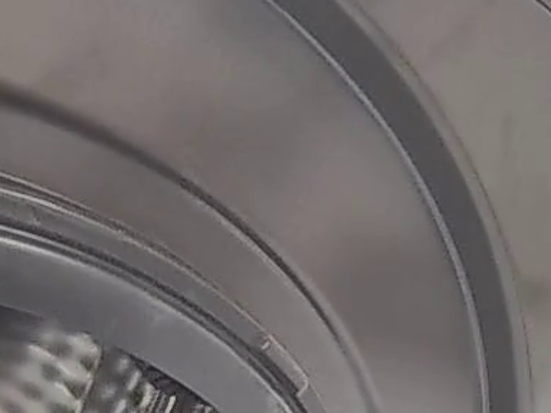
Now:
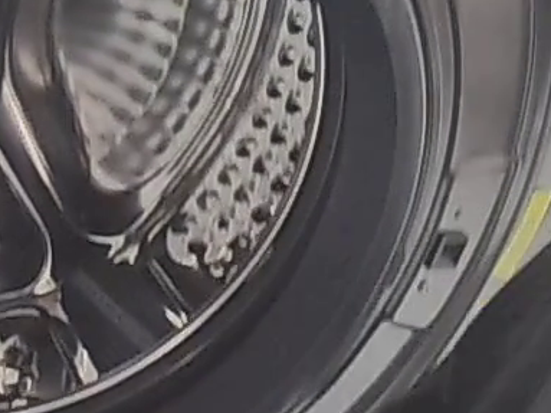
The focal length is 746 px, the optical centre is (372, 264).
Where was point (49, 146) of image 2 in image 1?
out of view
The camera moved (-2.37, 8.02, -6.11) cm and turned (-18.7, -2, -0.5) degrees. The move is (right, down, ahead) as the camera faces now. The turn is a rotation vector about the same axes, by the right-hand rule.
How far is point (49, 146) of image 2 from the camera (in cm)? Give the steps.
Same point in image 1: out of view, so can't triangulate
Estimated depth ≈ 52.5 cm
